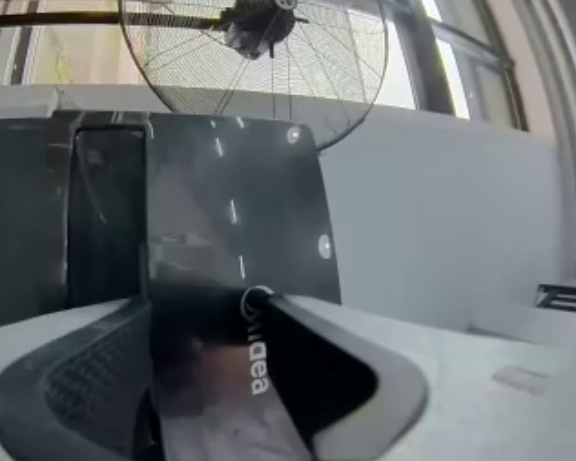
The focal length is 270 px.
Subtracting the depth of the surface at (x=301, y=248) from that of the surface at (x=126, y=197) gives -26mm.
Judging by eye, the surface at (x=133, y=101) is 694mm from the camera.
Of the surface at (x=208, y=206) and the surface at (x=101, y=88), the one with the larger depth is the surface at (x=101, y=88).
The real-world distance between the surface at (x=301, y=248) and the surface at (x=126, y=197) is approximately 78mm.
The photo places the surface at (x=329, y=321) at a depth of 84mm.
